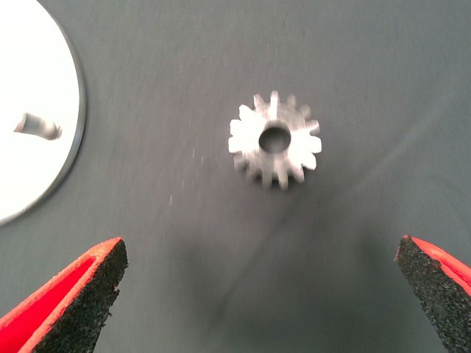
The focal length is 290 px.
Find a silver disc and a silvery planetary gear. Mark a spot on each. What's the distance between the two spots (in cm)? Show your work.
Silver disc: pixel (41, 87), depth ≈ 14.5 cm
Silvery planetary gear: pixel (274, 115), depth ≈ 12.6 cm
Difference in the image plane ≈ 11.9 cm
Depth difference = 14.5 − 12.6 = 1.9 cm
Distance = √(difference in the image plane² + depth difference²) = √(11.9² + 1.9²) = 12.1 cm
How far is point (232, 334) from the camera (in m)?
0.152
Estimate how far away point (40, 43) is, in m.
0.145
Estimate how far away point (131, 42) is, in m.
0.150
